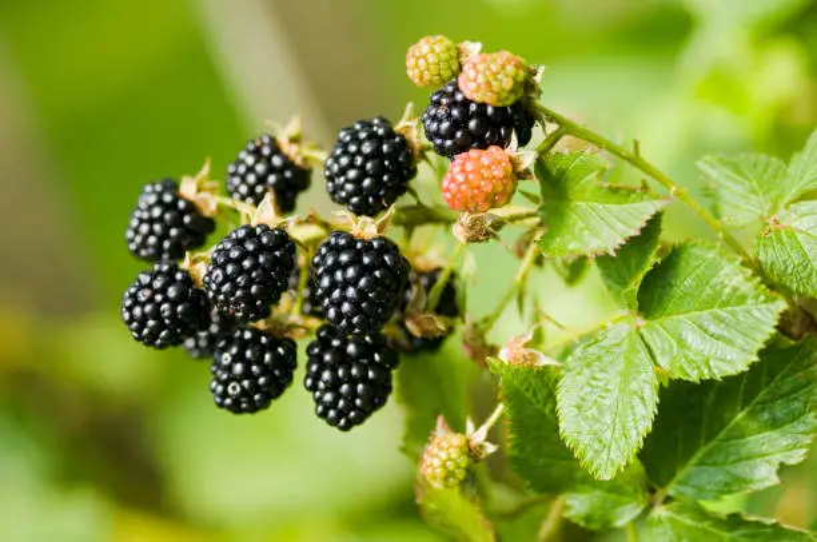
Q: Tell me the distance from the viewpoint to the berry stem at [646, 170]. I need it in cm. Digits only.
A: 31.0
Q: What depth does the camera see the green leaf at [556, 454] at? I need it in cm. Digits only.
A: 33.4
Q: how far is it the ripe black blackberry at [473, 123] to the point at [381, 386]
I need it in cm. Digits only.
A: 6.2
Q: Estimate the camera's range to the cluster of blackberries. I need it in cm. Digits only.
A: 30.8
